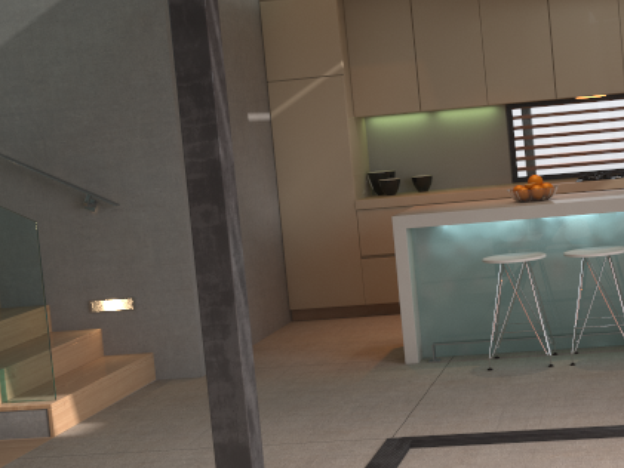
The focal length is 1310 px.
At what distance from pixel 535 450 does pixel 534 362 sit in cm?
194

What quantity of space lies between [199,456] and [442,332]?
231 centimetres

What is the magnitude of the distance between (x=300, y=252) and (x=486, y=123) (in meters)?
1.80

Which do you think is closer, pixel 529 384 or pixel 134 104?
pixel 529 384

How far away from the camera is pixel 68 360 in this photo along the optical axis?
26.0ft

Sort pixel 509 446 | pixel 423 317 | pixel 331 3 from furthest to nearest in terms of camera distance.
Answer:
pixel 331 3 → pixel 423 317 → pixel 509 446

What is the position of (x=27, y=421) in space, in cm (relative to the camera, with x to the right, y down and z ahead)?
(-146, 97, 700)

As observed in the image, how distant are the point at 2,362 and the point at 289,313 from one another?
11.3 ft

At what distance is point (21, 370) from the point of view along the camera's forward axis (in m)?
7.08

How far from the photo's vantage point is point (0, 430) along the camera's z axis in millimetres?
7047

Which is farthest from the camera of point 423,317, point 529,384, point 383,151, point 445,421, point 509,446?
point 383,151

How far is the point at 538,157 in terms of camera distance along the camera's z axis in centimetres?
1039

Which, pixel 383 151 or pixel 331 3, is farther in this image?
pixel 383 151

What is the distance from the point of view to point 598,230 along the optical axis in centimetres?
773

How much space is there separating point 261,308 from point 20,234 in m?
2.83

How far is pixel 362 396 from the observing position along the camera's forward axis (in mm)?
7125

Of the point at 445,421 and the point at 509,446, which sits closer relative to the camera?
the point at 509,446

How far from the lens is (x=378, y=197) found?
1009cm

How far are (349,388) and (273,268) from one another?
2.65m

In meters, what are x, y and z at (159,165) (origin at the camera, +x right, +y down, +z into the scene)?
(-0.93, -0.43, 8.19)

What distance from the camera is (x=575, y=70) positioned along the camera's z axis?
971 centimetres

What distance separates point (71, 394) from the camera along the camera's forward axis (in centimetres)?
719

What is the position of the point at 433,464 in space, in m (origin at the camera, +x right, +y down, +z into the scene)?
(0.52, 0.99, 5.62)
